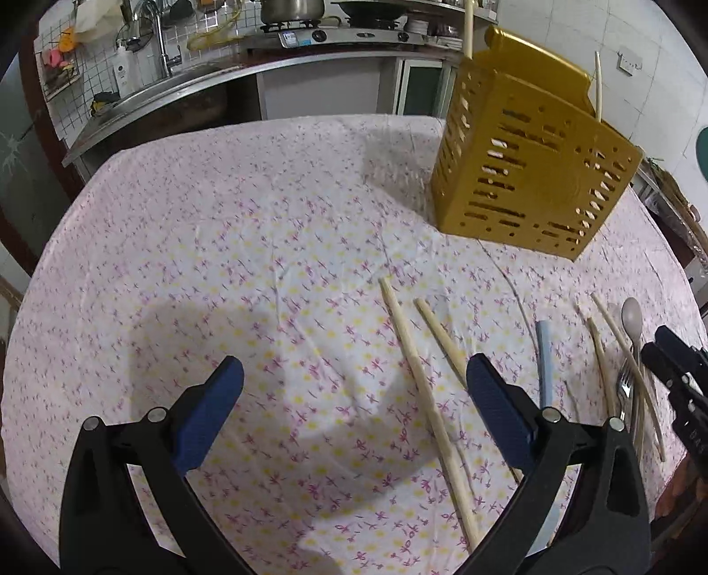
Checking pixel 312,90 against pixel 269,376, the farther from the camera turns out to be pixel 312,90.
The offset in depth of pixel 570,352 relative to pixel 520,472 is 4 cm.
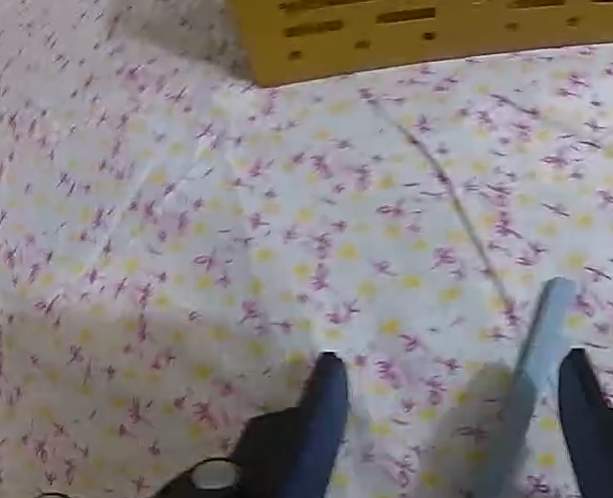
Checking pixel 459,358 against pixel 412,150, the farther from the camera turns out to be pixel 412,150.
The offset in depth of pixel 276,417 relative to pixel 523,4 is -6 cm.
